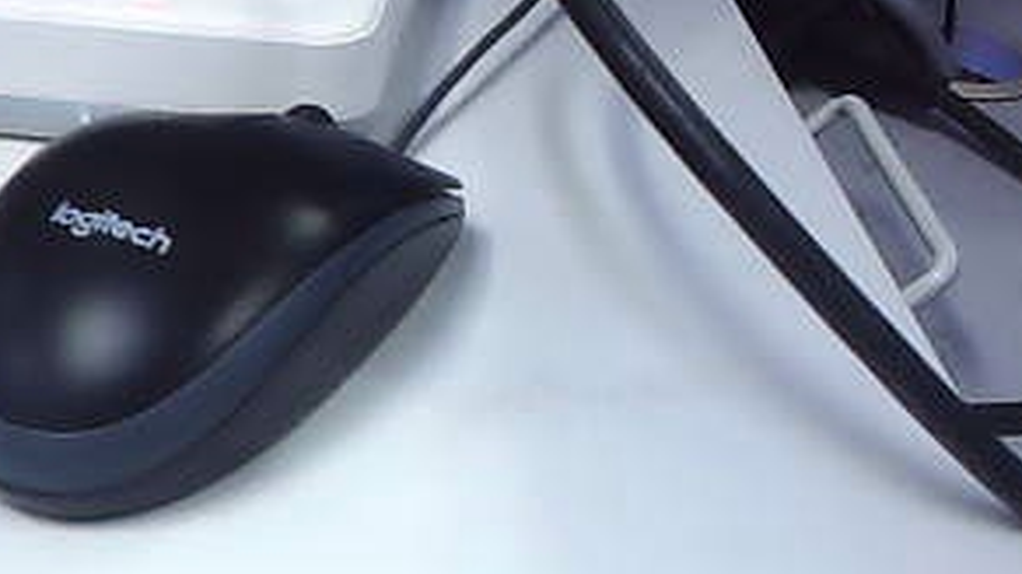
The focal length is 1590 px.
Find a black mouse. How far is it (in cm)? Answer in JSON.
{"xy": [173, 281], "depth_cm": 22.8}
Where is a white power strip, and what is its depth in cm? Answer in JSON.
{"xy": [274, 5], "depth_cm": 31.2}
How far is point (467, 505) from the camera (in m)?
0.24
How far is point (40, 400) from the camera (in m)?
0.22
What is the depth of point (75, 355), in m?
0.22
